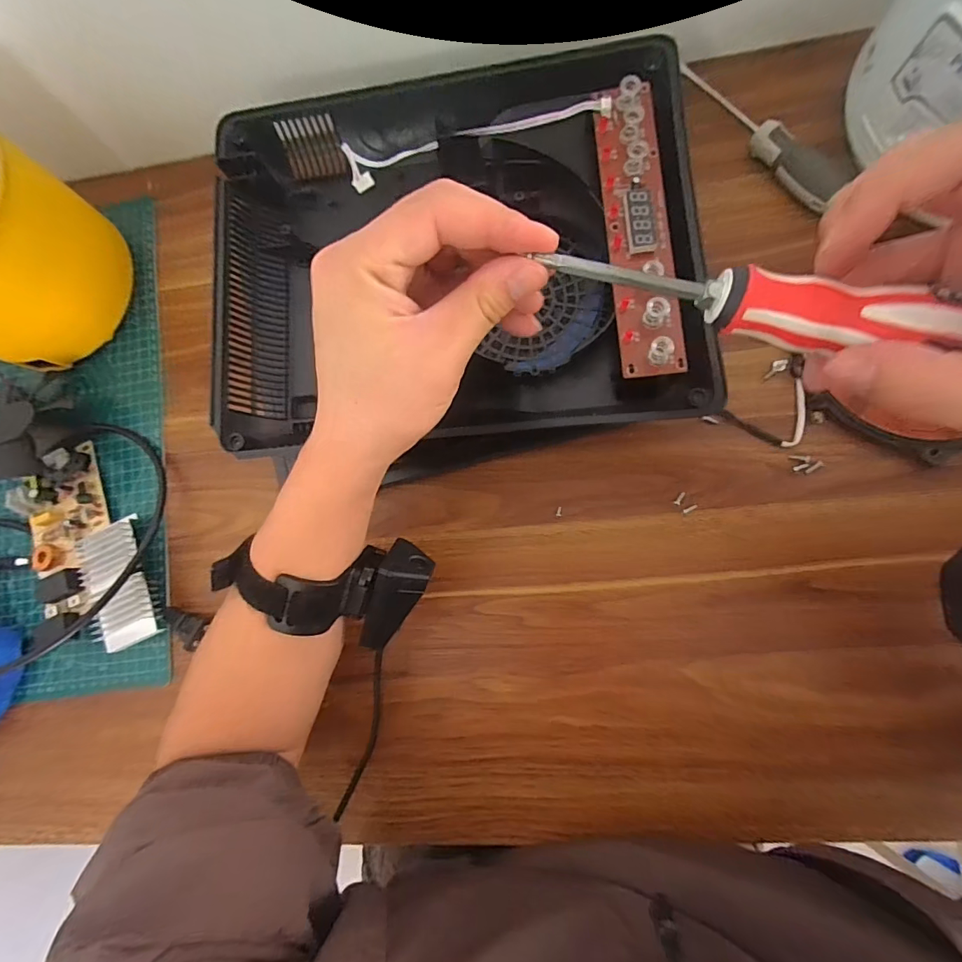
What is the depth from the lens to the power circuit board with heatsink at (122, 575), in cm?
37.8
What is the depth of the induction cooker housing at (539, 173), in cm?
35.0
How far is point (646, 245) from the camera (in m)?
0.29
